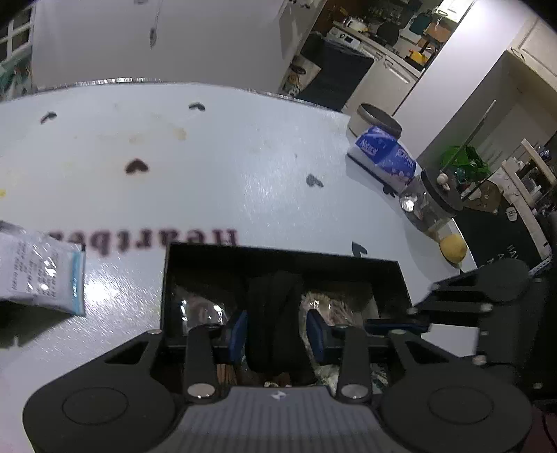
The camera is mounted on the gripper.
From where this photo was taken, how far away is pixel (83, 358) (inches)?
About 5.8 in.
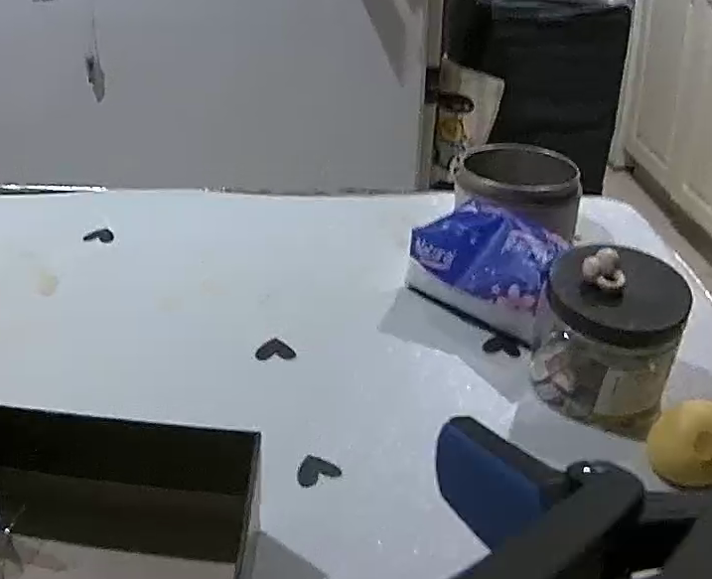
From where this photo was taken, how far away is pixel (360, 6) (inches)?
About 46.8 in.
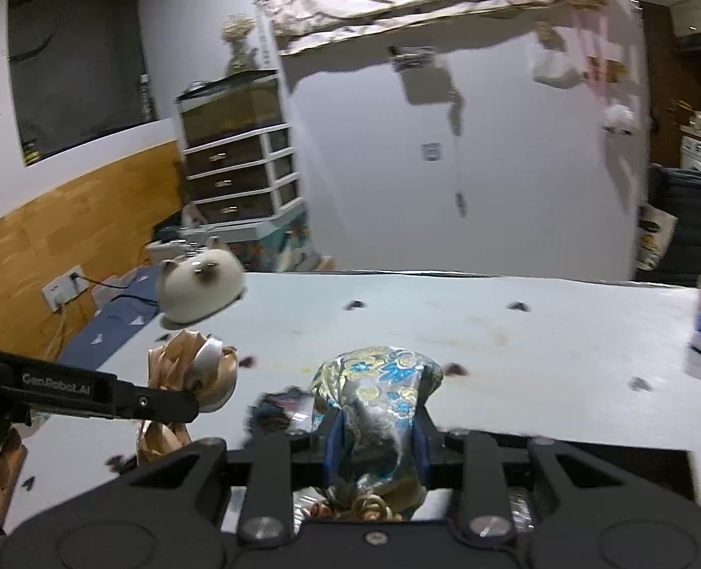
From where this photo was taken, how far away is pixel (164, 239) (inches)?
About 51.7 in.
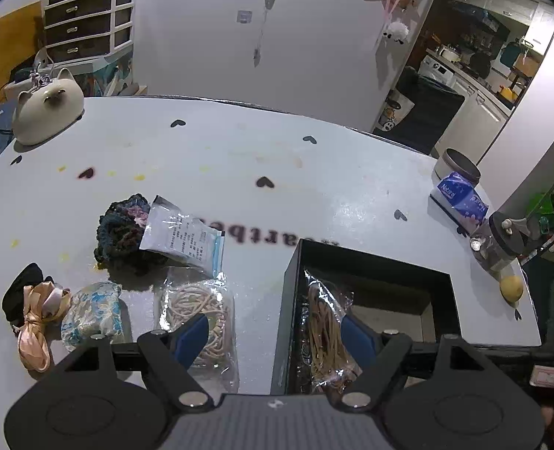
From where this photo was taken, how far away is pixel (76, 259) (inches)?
About 10.6 in.
